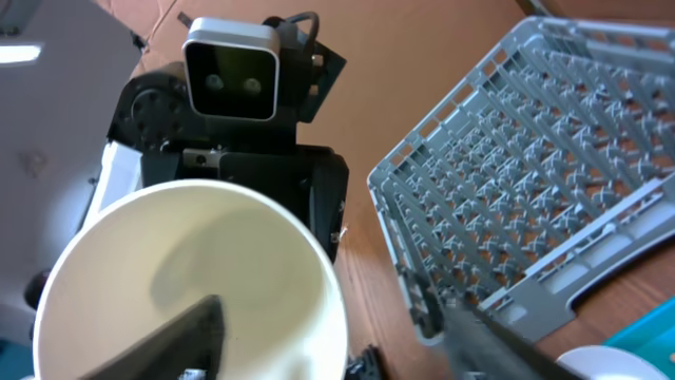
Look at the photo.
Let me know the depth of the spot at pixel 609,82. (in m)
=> The estimated depth of the spot at pixel 609,82 from the camera is 0.542 m.
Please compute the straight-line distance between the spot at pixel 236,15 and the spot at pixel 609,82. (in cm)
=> As the crow flies, the spot at pixel 236,15 to the spot at pixel 609,82 is 70.9 cm.
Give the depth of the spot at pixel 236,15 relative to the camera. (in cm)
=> The distance between the lens and the spot at pixel 236,15 is 73.4 cm.
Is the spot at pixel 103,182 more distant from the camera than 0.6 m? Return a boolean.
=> False
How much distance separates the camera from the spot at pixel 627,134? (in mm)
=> The depth of the spot at pixel 627,134 is 483 mm.
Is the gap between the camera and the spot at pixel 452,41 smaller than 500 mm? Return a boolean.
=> False
